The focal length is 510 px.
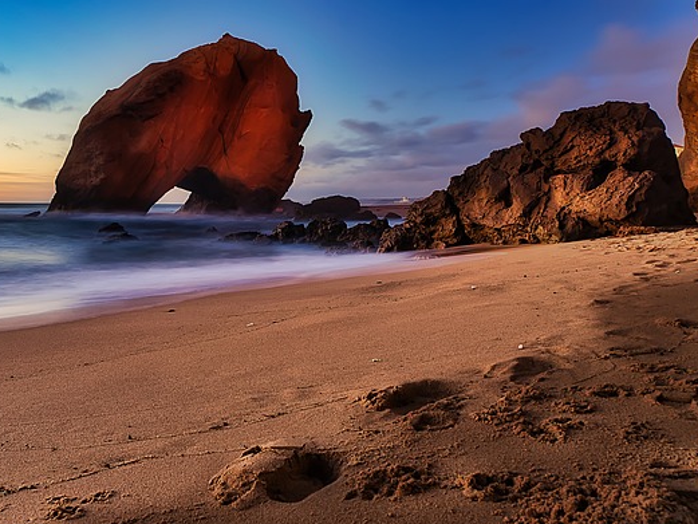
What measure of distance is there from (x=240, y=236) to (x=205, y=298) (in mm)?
11939

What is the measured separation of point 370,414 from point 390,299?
101 inches

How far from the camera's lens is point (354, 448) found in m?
1.68

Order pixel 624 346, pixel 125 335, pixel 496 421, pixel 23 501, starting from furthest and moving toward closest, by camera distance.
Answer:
pixel 125 335 → pixel 624 346 → pixel 496 421 → pixel 23 501

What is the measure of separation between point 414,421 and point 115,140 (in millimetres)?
31785

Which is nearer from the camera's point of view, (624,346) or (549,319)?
(624,346)

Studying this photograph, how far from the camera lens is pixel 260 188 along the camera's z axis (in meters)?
36.9

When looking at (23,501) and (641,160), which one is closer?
(23,501)

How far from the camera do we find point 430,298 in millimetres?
4280

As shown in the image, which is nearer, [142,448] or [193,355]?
[142,448]

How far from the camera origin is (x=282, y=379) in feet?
8.18

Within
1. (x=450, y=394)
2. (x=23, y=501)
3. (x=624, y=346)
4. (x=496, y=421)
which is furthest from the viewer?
(x=624, y=346)

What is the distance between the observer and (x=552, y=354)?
247 centimetres

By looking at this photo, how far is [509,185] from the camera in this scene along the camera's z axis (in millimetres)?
10836

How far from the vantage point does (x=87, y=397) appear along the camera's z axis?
242 cm

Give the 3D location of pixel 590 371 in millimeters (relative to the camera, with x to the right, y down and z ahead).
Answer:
(1040, 474, 2195)

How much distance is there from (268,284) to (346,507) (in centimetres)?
628

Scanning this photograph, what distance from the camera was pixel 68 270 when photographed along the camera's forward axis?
11171mm

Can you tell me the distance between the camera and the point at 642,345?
250cm

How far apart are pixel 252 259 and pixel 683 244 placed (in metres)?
9.72

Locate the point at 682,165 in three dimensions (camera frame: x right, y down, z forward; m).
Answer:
(10.50, -3.04, 16.04)

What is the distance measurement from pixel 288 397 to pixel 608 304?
7.38 ft

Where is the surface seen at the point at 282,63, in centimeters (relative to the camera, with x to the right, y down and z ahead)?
(-462, -1368, 3503)
